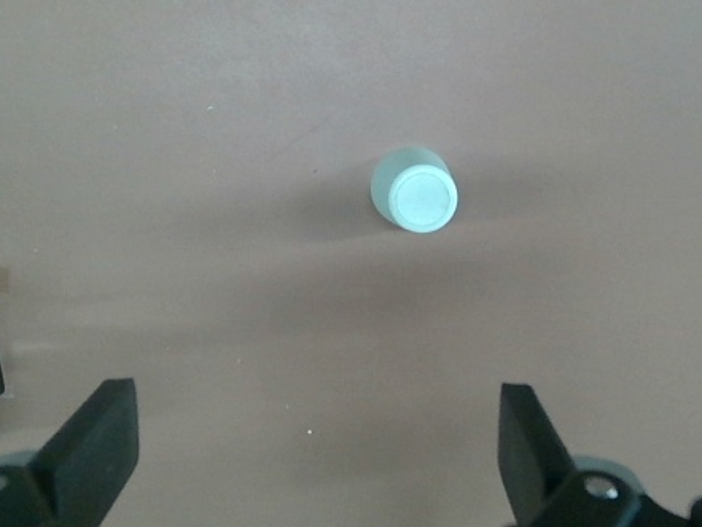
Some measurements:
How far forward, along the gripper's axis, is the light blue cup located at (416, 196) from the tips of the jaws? 333mm.
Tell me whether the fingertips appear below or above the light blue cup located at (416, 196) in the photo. Below.
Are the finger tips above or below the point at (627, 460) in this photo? Above.
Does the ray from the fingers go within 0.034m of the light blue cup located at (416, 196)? No.
